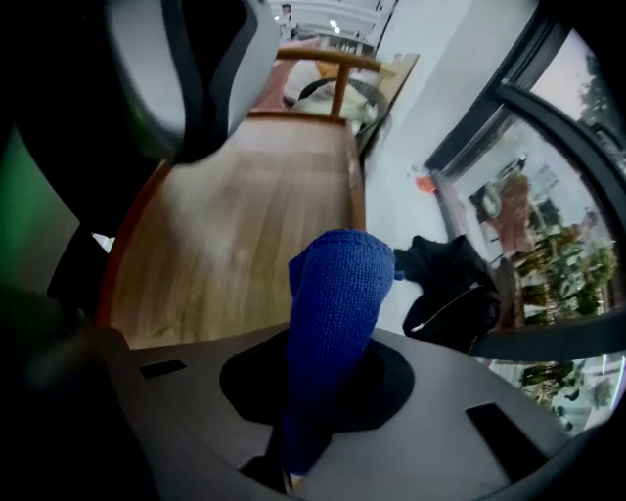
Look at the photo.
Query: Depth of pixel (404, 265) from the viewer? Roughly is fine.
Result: Its depth is about 43 centimeters.
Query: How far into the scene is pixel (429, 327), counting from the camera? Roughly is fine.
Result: The depth is 34 centimeters.
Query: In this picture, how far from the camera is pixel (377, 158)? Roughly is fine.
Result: Close to 81 centimeters.
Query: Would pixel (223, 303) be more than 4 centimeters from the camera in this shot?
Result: Yes.
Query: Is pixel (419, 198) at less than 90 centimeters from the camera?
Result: Yes.
